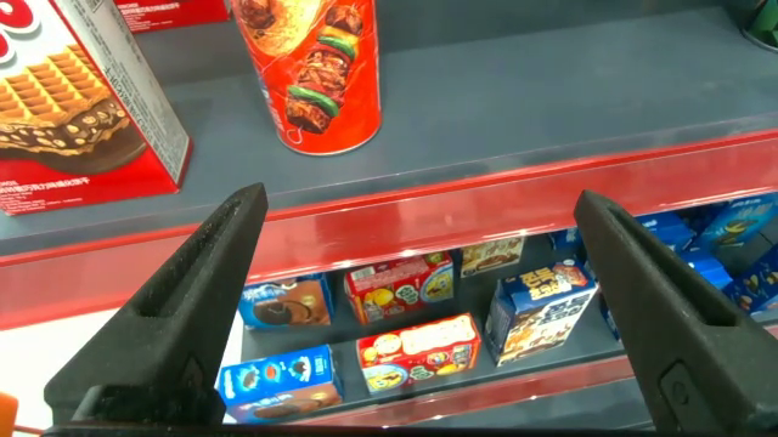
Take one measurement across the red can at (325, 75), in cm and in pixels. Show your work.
Actual size ~ 6.1 cm
Endpoints: (260, 78), (376, 73)
Size in pixels = sqrt((376 - 260)**2 + (78 - 73)**2) = 116 px
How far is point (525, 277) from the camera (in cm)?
45.4
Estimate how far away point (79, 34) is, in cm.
15.8
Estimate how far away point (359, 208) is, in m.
0.209
